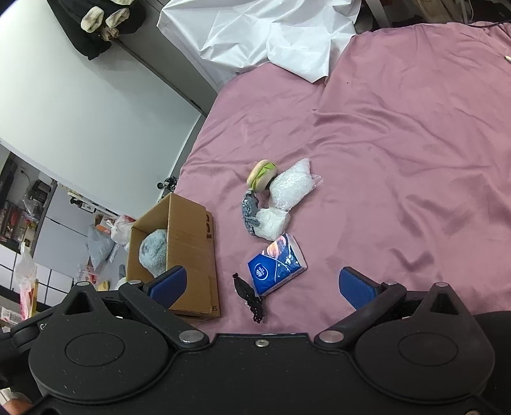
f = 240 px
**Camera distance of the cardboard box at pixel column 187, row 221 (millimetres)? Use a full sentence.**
The cardboard box at pixel column 187, row 221 sits 366mm from the camera.

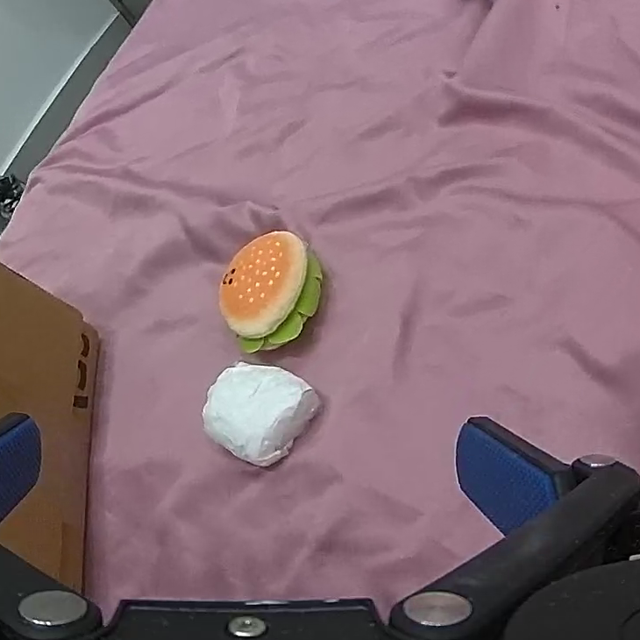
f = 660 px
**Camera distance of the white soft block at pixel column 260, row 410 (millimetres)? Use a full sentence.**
The white soft block at pixel column 260, row 410 sits 277mm from the camera.

